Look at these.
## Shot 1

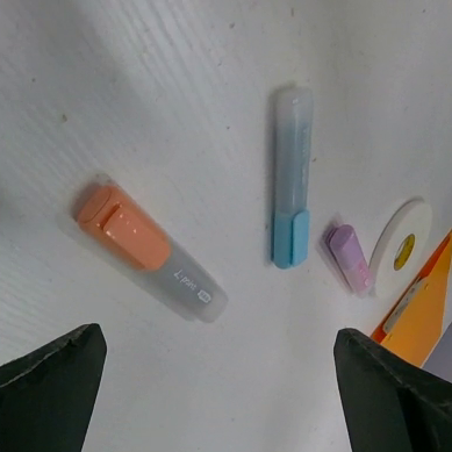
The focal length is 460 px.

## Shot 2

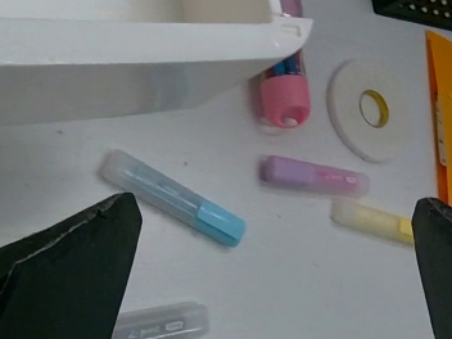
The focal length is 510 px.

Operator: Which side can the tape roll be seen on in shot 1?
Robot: right
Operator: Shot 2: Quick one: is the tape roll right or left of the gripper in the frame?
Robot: right
